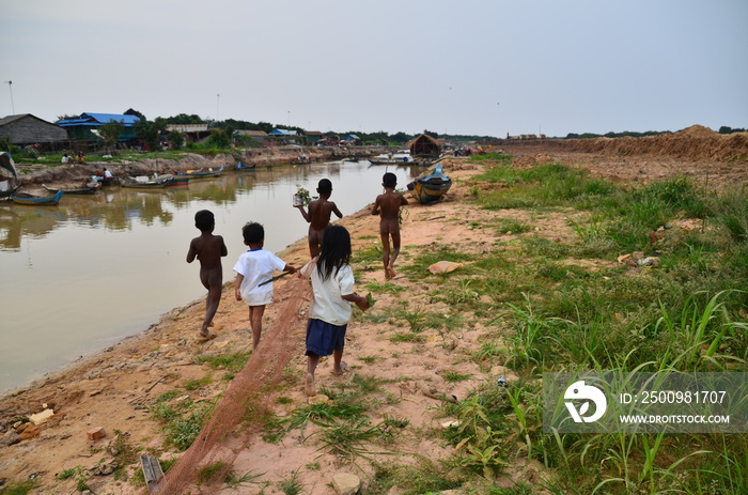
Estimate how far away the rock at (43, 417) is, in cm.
376.0
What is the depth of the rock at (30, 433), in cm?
349.5
